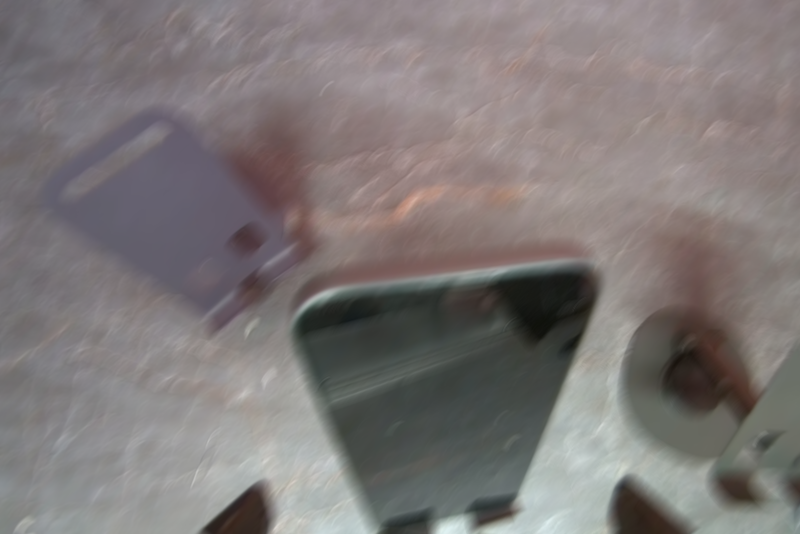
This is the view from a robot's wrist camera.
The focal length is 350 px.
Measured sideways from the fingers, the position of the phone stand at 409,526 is 1.4 centimeters left.
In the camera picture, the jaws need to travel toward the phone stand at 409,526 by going down.
